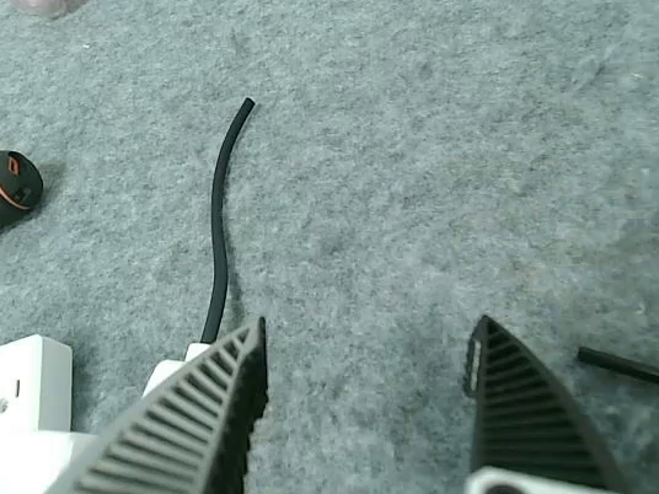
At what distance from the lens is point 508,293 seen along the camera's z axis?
7.17 inches

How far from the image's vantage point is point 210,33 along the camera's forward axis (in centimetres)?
31.6

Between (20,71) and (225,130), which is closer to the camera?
(225,130)

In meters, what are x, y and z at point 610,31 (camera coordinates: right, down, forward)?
(0.113, -0.086, 0.224)

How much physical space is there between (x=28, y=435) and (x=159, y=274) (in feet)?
0.252

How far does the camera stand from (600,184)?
191 millimetres

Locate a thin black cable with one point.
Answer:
(220,225)

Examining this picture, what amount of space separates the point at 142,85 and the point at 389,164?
0.546ft

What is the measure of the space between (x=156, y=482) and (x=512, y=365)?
6.7 cm

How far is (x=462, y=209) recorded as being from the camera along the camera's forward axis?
203 mm

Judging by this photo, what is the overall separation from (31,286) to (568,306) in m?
0.227

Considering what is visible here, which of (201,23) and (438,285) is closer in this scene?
(438,285)

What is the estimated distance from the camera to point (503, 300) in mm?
181

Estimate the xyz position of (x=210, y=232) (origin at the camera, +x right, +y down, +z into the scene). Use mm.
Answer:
(-51, -6, 237)

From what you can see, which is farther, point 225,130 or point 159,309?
point 225,130

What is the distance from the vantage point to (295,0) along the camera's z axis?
0.305m

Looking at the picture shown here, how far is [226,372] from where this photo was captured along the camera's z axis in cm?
10.6

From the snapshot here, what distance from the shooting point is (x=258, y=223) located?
9.09 inches
